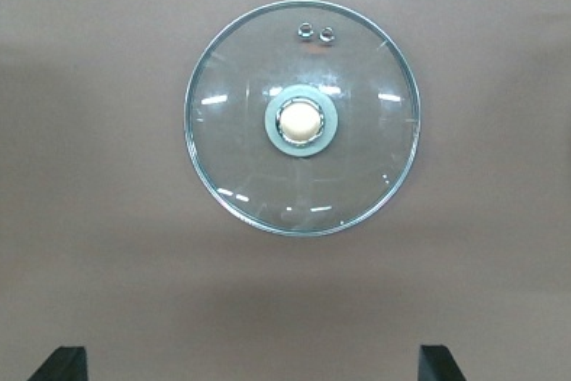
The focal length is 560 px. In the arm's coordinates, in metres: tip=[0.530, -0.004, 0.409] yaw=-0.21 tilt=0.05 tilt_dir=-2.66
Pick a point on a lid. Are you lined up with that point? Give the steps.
Lid: at (302, 120)
Where the gripper would land: (296, 158)
Gap right in the picture ≈ 0.008 m
Gap up in the picture ≈ 0.041 m
Picture right, in the arm's axes = (cos(yaw), sin(yaw)) = (cos(-0.21), sin(-0.21)) = (0.978, -0.208)
Picture up, in the arm's axes = (-sin(yaw), cos(yaw)) = (0.208, 0.978)
Move = gap right · picture right + gap up · picture up = 0.008 · (0.978, -0.208) + 0.041 · (0.208, 0.978) = (0.016, 0.038) m
Goal = tip + move = (0.530, -0.004) + (0.016, 0.038) = (0.546, 0.034) m
Length of the move = √(0.016² + 0.038²) = 0.041 m
Lined up (within 0.02 m)? 0.041 ≥ 0.02, so no
